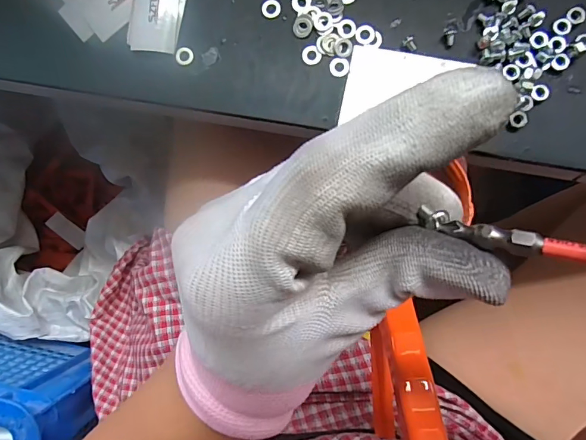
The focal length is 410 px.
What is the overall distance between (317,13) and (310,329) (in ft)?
0.714

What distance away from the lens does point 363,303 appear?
0.128 metres

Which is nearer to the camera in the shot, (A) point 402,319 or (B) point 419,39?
(A) point 402,319

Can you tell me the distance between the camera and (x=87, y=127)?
0.464 metres

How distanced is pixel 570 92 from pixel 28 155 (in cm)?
62.9

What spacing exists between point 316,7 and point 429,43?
74 millimetres

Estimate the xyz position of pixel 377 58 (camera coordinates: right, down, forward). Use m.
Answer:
(0.051, -0.100, 0.266)

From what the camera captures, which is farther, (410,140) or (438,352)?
(438,352)

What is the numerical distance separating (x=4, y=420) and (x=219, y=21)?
1.223ft

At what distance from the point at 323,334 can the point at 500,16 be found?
240 millimetres

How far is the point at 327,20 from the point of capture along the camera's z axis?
0.268 m

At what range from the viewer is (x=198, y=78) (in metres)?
0.270

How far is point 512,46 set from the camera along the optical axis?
0.265 metres

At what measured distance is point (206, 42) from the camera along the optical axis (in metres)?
0.270

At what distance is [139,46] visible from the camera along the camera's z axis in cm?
26.5

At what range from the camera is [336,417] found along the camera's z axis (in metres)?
0.314

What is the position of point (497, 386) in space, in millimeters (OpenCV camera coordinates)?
(176, 145, 376)

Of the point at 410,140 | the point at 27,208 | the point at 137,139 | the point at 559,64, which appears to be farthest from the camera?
the point at 27,208

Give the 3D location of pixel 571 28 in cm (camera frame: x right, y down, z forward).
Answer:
(16.5, -11.4, 26.7)

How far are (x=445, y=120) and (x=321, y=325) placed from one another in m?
0.068

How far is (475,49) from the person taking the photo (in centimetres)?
26.7

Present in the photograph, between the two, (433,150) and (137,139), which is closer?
(433,150)

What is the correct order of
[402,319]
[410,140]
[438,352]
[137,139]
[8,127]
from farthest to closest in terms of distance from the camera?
[8,127], [137,139], [438,352], [402,319], [410,140]
